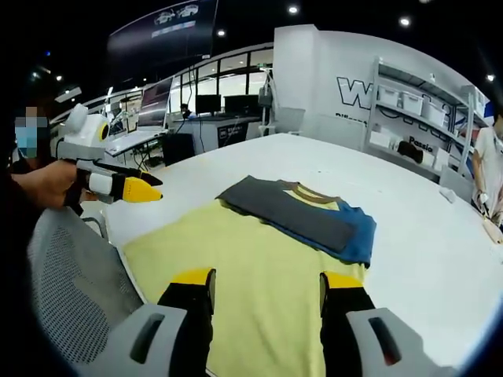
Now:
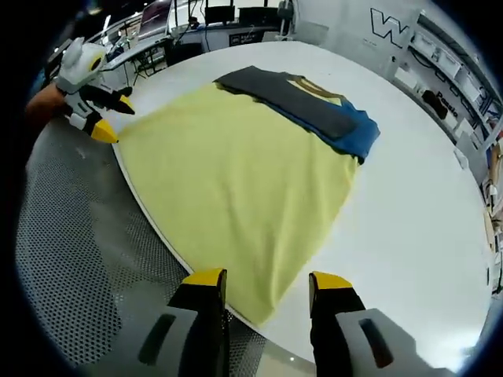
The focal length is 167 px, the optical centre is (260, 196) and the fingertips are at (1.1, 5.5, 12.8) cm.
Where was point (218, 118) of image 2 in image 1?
[230, 245]
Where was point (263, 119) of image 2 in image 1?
[273, 244]
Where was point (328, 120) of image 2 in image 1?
[331, 232]
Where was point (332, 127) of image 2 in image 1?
[336, 239]
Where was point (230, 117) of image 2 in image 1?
[242, 244]
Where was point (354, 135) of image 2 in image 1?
[356, 239]
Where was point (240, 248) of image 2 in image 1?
[280, 369]
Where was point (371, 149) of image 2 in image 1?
[373, 247]
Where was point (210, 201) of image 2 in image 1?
[242, 333]
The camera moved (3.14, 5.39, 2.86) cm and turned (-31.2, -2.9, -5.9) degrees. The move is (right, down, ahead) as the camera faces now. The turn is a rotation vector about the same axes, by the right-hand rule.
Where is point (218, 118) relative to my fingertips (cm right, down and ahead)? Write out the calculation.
Same point in image 1: (230, 245)
Lens distortion: too large to triangulate
Estimated depth ≈ 23.7 cm
Right of the camera ≈ -6.7 cm
Down from the camera ≈ -12.5 cm
From the fingertips = (right, down, depth) − fingertips = (-6.7, -12.5, 23.7) − (1.1, 5.5, 12.8) = (-7.8, -18.0, 10.9) cm
Between the fingers? no
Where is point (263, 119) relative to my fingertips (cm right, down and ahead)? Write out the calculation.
Same point in image 1: (273, 244)
Lens distortion: too large to triangulate
Estimated depth ≈ 23.9 cm
Right of the camera ≈ 0.5 cm
Down from the camera ≈ -12.0 cm
From the fingertips = (right, down, depth) − fingertips = (0.5, -12.0, 23.9) − (1.1, 5.5, 12.8) = (-0.6, -17.5, 11.1) cm
Between the fingers? no
